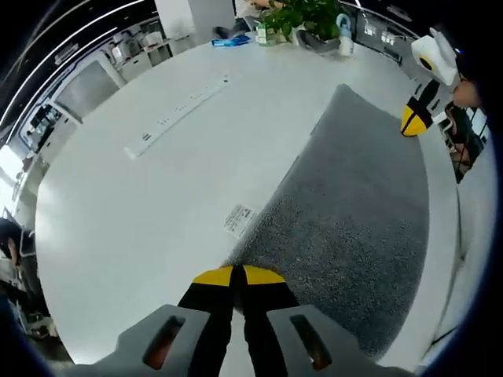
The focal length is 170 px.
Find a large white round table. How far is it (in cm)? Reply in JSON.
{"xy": [141, 220], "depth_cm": 16.3}
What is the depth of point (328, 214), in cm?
12.8
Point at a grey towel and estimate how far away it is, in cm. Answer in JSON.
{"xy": [354, 212], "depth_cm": 12.6}
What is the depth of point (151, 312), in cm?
11.2
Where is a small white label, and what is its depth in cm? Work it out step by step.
Position in the image: (239, 220)
Edge pixels: (229, 233), (247, 207)
Size in the image = sqrt((247 - 229)^2 + (233 - 207)^2) = 32 px
Real size: about 2.9 cm
Depth = focal length * real size / size in the image = 170 * 2.9 / 32 = 15.4 cm
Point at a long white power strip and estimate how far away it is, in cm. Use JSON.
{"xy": [177, 114], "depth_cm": 25.6}
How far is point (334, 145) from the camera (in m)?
0.161
